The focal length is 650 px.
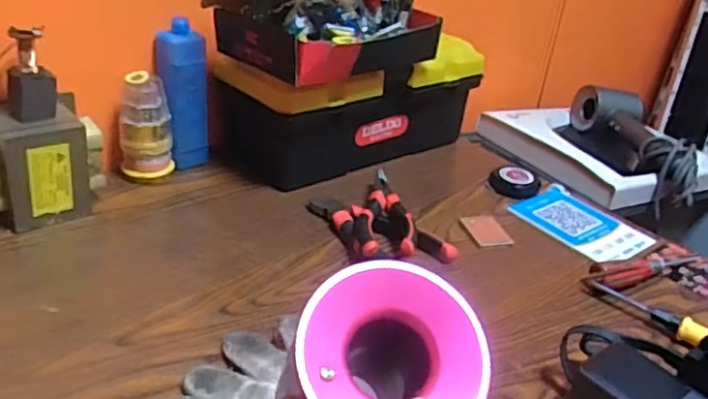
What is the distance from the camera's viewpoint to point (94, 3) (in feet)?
1.990

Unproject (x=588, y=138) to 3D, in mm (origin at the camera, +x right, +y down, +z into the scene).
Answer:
(392, -101, 1092)

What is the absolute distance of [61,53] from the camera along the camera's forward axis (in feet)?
2.007

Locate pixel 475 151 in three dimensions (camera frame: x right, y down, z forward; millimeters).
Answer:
(157, -62, 846)

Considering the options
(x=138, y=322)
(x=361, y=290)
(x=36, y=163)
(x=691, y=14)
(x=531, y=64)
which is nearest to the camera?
(x=361, y=290)

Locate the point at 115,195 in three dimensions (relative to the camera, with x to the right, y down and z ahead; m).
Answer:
(-0.238, -0.004, 0.652)

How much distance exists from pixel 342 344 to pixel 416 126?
548mm

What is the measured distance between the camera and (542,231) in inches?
26.75

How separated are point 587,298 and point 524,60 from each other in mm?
666

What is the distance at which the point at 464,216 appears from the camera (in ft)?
2.240

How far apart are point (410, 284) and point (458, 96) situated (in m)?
0.554

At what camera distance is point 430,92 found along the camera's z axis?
761 millimetres

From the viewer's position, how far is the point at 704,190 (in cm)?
112.3

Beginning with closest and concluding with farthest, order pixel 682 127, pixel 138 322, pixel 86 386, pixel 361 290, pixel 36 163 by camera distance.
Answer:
pixel 361 290, pixel 86 386, pixel 138 322, pixel 36 163, pixel 682 127

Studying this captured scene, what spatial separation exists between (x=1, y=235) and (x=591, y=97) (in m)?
0.902

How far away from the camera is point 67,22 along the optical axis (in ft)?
1.975

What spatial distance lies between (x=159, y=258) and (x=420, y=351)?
36.1 cm

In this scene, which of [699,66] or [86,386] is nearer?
[86,386]

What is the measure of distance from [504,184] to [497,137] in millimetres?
278

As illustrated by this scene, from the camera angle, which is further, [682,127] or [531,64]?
[682,127]

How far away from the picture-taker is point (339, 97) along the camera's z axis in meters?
0.660

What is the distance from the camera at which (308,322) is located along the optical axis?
255 millimetres

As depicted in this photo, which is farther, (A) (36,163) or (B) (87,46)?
(B) (87,46)
